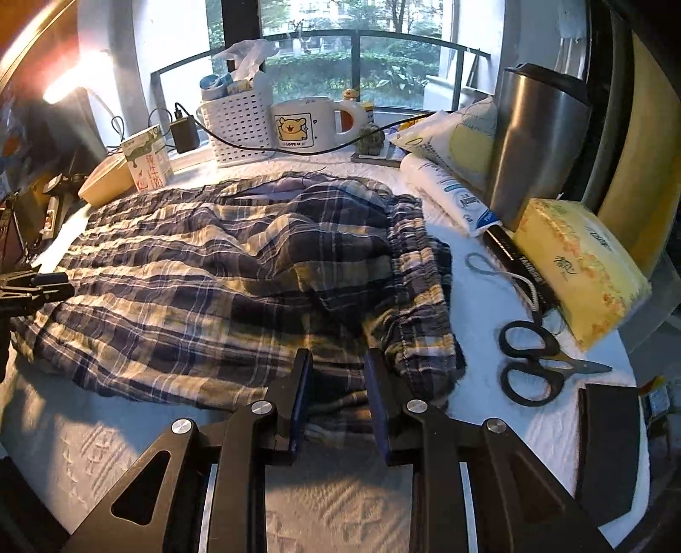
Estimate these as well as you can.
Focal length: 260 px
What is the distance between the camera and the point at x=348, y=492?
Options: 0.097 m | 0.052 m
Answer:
0.097 m
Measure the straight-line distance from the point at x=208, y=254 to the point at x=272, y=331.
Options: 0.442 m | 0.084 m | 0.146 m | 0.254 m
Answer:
0.084 m
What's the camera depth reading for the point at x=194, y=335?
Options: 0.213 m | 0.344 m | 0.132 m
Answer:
0.132 m
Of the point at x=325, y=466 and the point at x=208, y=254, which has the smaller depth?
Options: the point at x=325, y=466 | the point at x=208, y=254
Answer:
the point at x=325, y=466
